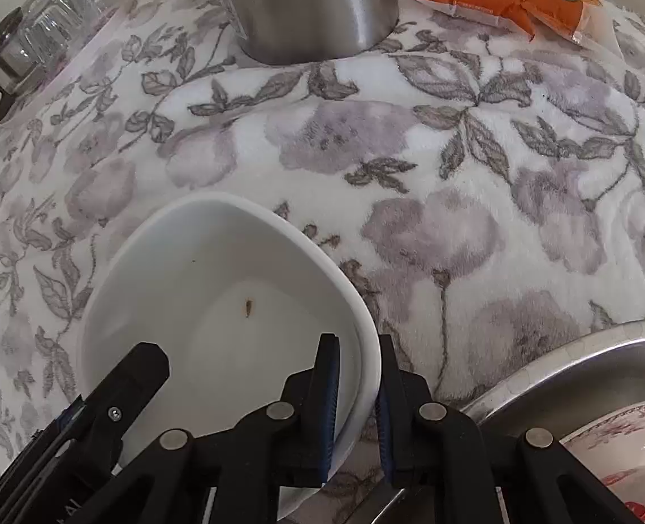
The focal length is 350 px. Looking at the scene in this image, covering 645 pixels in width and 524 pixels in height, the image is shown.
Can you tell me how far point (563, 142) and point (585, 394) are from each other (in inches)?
5.86

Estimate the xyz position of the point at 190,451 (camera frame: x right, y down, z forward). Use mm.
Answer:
(-30, 42, 65)

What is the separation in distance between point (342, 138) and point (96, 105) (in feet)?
0.796

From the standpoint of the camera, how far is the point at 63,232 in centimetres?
20.2

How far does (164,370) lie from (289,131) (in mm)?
141

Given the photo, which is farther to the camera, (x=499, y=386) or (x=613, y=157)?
(x=613, y=157)

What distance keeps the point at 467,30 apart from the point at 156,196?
24.4cm

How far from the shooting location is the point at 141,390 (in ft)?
0.369

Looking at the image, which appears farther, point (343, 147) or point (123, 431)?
point (343, 147)

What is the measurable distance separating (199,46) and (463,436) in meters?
0.312

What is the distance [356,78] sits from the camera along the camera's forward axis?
18.9 centimetres

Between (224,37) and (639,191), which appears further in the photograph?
(224,37)

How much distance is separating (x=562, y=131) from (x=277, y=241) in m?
0.179

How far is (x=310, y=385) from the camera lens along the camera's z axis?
9.2cm

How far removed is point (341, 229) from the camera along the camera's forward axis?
17.2 cm

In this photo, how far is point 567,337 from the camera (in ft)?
0.449

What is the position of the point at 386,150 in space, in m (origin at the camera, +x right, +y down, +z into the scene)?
(0.034, -0.060, 0.177)

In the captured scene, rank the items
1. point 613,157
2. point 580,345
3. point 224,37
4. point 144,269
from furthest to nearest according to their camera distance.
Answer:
point 224,37 → point 613,157 → point 144,269 → point 580,345

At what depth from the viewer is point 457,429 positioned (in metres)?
0.069

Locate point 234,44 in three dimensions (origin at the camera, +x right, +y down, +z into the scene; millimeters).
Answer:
(-74, -171, 230)

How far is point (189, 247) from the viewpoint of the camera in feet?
0.449

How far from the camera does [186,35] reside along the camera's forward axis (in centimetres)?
25.0

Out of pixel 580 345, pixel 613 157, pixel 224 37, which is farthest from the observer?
pixel 224 37
